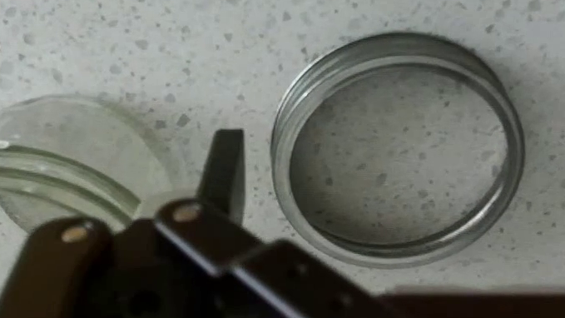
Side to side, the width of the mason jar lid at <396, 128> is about 8.6 centimeters.
